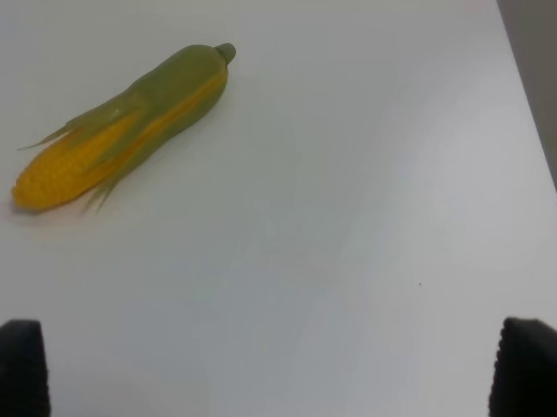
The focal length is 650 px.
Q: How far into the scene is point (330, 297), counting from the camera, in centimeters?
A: 42 centimeters
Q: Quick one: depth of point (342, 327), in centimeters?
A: 41 centimeters
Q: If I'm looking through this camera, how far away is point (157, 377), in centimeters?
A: 38 centimeters
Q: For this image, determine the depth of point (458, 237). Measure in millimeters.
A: 453 millimeters
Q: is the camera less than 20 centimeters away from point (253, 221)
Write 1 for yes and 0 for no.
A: 0
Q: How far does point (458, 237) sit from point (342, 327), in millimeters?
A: 110 millimeters
